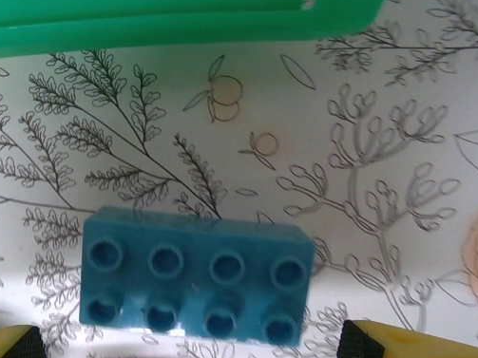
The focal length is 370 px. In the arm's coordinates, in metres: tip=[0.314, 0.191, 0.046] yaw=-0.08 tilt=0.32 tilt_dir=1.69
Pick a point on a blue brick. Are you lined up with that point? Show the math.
Blue brick: at (194, 279)
Spot straight below the gripper: (193, 322)
Gap right in the image ≈ 0.001 m
Gap up in the image ≈ 0.012 m
Image right, in the arm's axes = (cos(yaw), sin(yaw)) = (cos(-0.08), sin(-0.08)) = (0.997, -0.080)
Image up, in the arm's axes = (-sin(yaw), cos(yaw)) = (0.080, 0.997)
Move = gap right × image right + gap up × image up = 0.001 × (0.997, -0.080) + 0.012 × (0.080, 0.997) = (0.002, 0.012) m
Target = tip + move = (0.314, 0.191) + (0.002, 0.012) = (0.316, 0.203) m
Distance to move = √(0.002² + 0.012²) = 0.012 m
Lined up (within 0.02 m)? 0.012 < 0.02, so yes
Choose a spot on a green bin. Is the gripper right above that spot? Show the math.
Green bin: at (119, 10)
Spot straight below the gripper: (193, 322)
Gap right in the image ≈ -0.013 m
Gap up in the image ≈ 0.076 m
Image right, in the arm's axes = (cos(yaw), sin(yaw)) = (cos(-0.08), sin(-0.08)) = (0.997, -0.080)
Image up, in the arm's axes = (-sin(yaw), cos(yaw)) = (0.080, 0.997)
Move = gap right × image right + gap up × image up = -0.013 × (0.997, -0.080) + 0.076 × (0.080, 0.997) = (-0.007, 0.077) m
Target = tip + move = (0.314, 0.191) + (-0.007, 0.077) = (0.307, 0.268) m
Distance to move = √((-0.007)² + 0.077²) = 0.077 m
Lined up (within 0.02 m)? 0.077 ≥ 0.02, so no
